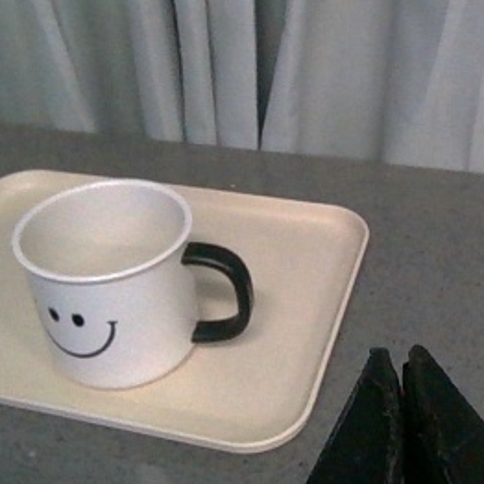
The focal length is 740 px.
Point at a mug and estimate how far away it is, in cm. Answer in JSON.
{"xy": [104, 250], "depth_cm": 44.3}
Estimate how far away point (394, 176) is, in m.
0.62
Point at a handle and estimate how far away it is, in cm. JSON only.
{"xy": [218, 259], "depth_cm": 39.1}
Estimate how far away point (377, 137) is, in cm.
63.8
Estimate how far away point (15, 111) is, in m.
0.72
